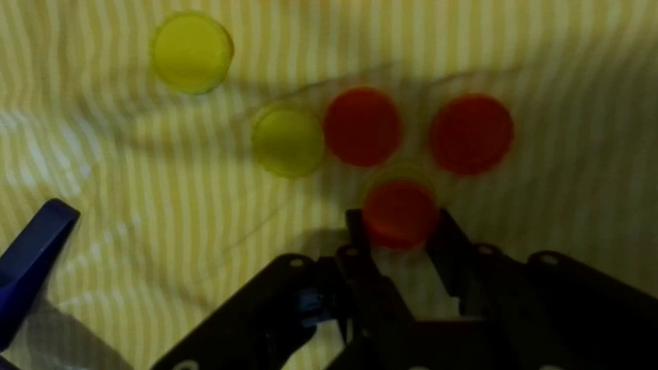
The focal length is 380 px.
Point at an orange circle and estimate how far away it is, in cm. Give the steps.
Position in the image: (401, 213)
Opposite edges: (362, 213), (439, 213)
Apparent size = 439 − 362 = 77 px
Real size ≈ 3.0 cm
Depth = focal length × real size ÷ apparent size = 380 × 3.0 ÷ 77 = 14.8 cm
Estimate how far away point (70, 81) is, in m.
0.163
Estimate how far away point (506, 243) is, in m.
0.160
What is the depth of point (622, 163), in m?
0.145
